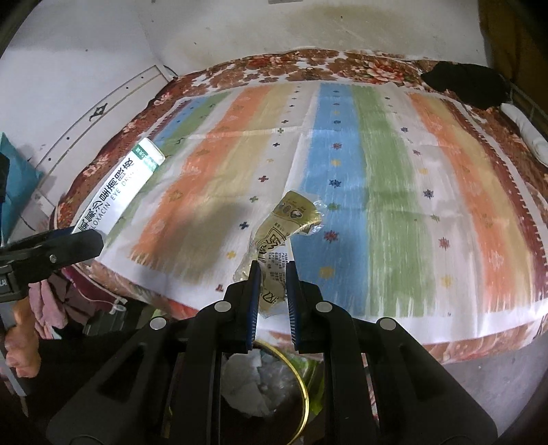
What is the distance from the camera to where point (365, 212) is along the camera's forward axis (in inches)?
12.60

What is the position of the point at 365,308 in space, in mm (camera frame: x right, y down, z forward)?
(120, 117, 231)

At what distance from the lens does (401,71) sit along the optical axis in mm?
662

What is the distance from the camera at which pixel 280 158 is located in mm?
445

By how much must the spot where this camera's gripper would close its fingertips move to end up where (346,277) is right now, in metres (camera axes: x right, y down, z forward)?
(0.099, 0.045, 0.131)

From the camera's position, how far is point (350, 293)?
24.6 cm

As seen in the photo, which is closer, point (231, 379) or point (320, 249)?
point (320, 249)

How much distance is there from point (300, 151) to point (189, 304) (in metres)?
0.373

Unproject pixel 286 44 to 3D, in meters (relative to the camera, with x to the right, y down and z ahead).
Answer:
(0.081, -0.961, 0.881)

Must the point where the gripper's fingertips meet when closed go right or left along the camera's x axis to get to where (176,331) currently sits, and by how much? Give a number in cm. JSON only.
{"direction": "left", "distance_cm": 3.8}

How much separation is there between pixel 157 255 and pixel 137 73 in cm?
132.8

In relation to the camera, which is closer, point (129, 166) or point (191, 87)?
point (129, 166)

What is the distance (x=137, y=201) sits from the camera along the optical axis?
0.453m

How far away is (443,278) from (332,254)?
0.181 m

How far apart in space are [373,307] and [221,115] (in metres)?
0.708

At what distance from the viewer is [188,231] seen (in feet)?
1.199

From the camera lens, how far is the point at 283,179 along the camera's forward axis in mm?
401

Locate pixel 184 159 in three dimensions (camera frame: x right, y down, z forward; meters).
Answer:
(-0.240, -0.158, 0.530)

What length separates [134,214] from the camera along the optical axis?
0.428 meters

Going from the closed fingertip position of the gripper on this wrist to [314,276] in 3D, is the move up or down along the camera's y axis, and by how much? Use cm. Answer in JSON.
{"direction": "down", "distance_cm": 4.4}

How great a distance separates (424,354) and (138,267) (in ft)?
1.404

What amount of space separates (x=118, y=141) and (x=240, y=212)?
859 mm

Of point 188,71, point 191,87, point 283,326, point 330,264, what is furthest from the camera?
point 188,71

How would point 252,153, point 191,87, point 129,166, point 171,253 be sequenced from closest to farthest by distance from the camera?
point 129,166
point 171,253
point 252,153
point 191,87

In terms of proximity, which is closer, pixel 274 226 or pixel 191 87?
pixel 274 226

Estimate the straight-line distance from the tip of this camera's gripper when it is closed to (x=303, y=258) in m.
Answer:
0.167

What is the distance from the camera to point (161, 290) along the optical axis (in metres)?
0.307
